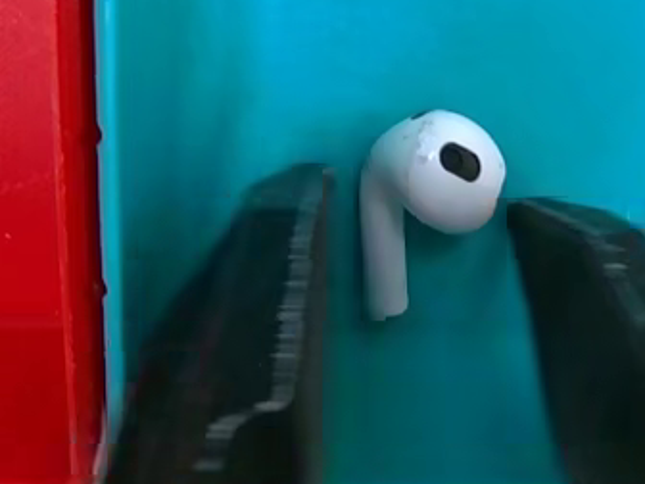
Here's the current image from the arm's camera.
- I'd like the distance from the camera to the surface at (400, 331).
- Estimated at 10.5 centimetres.
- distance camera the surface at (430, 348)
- The depth is 10.5 centimetres.
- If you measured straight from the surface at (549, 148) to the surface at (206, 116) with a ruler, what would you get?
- Straight line: 4.7 centimetres.
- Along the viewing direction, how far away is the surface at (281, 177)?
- About 9.8 centimetres.
